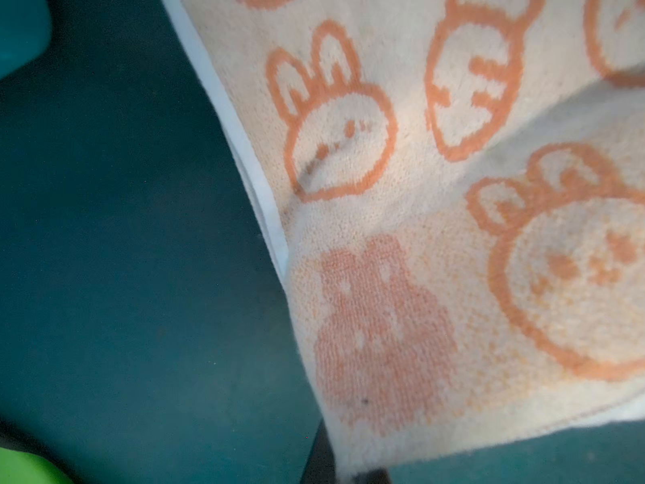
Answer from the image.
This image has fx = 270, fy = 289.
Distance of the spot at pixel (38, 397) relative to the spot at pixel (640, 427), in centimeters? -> 37.0 centimeters
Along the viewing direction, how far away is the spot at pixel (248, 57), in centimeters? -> 11.5 centimeters
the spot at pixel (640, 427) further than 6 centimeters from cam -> yes
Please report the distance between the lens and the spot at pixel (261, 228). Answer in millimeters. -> 139 millimeters
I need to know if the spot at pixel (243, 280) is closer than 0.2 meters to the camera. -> yes
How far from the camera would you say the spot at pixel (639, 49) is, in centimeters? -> 8.4 centimeters
